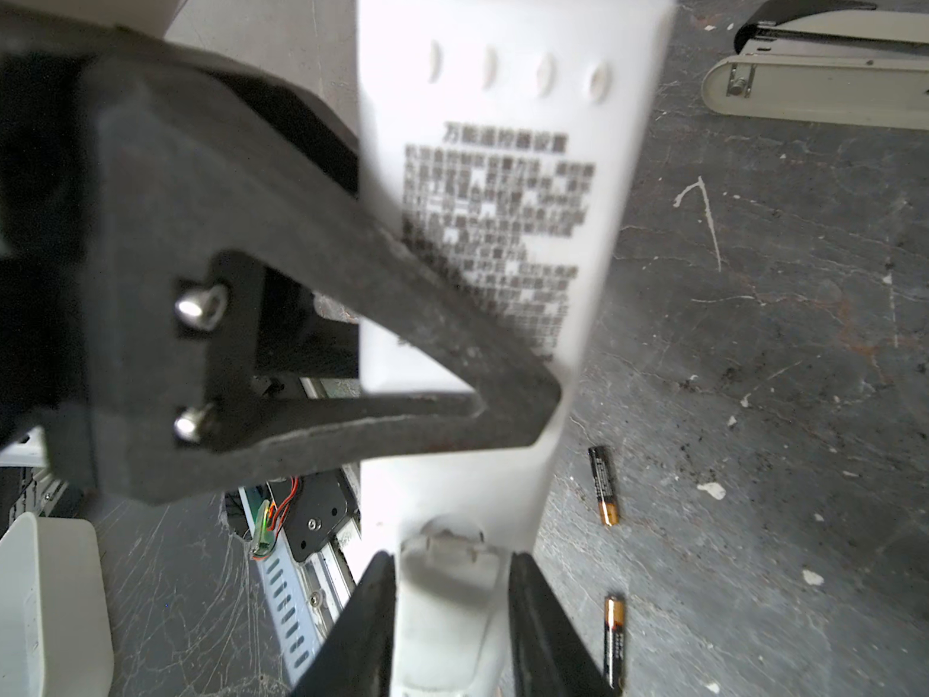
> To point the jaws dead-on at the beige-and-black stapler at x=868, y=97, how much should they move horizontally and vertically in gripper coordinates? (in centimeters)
right: 24.8 / up: 10.3
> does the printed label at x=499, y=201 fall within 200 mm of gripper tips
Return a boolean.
True
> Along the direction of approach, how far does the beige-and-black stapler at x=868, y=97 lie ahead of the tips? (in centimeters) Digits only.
20.5
